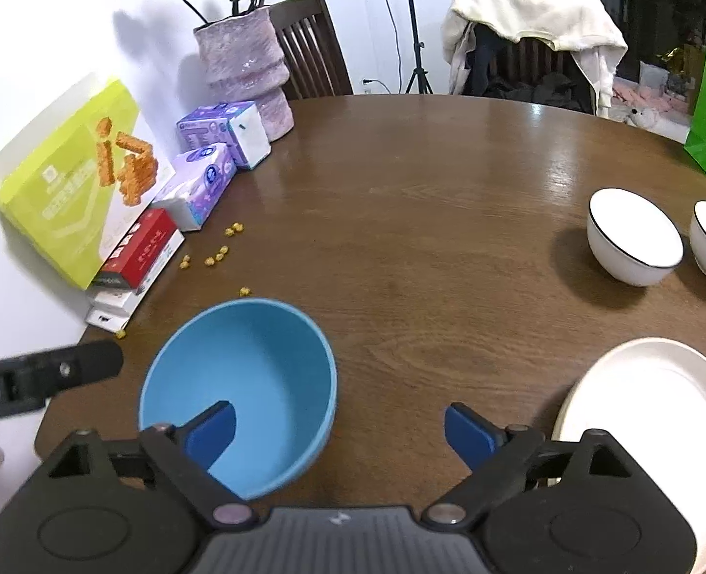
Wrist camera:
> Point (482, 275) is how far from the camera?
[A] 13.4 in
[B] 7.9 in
[A] 13.4 in
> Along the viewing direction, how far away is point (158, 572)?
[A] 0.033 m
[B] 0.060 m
[A] 0.033 m
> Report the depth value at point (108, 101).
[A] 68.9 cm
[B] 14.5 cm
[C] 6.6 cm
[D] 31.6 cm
[D] 31.6 cm
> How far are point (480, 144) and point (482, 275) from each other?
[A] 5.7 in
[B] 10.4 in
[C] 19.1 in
[B] 10.4 in
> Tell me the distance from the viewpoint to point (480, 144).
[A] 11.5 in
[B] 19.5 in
[B] 19.5 in
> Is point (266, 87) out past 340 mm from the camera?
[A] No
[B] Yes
[B] Yes
